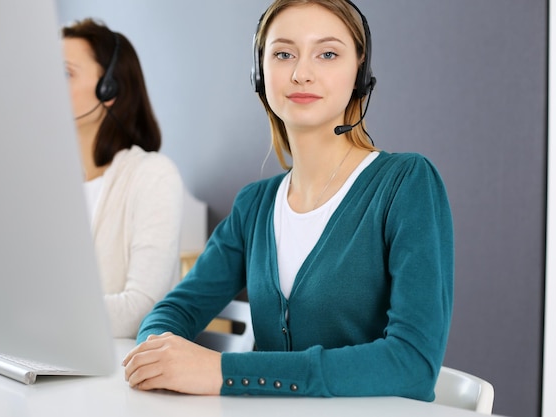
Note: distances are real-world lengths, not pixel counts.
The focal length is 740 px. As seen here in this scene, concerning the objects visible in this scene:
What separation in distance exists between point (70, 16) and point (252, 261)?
10.0ft

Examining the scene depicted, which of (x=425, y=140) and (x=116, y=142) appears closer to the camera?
(x=116, y=142)

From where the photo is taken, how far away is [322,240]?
120cm

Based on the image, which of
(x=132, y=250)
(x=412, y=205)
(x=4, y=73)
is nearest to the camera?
(x=4, y=73)

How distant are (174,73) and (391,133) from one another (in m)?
1.25

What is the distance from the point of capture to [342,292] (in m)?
1.16

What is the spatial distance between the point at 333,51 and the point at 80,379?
65cm

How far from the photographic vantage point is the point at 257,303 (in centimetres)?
126

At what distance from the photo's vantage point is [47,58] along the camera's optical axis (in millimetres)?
481

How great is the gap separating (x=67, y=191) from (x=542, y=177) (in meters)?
1.93

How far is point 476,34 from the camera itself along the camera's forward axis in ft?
7.68

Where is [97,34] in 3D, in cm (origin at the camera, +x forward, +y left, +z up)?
(199, 48, 47)

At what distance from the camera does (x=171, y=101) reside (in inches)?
135

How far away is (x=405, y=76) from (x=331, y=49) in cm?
137

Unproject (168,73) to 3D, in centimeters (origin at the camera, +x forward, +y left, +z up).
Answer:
(343, 51, 63)

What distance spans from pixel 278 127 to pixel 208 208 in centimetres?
187

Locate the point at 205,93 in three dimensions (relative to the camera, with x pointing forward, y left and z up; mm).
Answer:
(3261, 319, 506)

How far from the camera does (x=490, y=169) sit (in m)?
2.32

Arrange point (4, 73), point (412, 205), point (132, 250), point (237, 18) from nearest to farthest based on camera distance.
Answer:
point (4, 73) < point (412, 205) < point (132, 250) < point (237, 18)

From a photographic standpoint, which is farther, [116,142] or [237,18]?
[237,18]

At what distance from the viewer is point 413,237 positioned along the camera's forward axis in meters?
1.08

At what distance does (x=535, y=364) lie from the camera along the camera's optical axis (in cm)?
223

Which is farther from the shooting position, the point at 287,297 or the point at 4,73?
the point at 287,297
